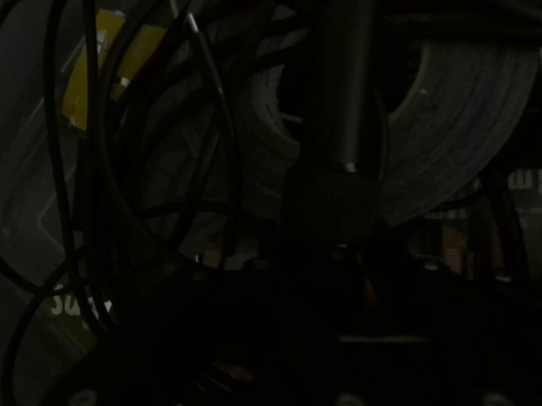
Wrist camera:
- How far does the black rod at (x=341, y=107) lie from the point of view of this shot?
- 5.8 inches.
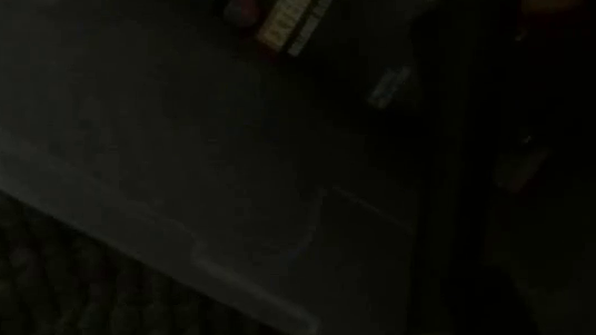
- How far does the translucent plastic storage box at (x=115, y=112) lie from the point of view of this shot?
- 9.9 inches.
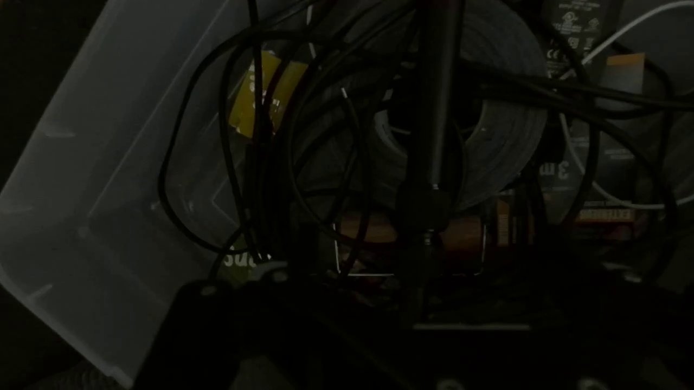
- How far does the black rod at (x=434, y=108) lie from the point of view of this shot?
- 9.1 inches.
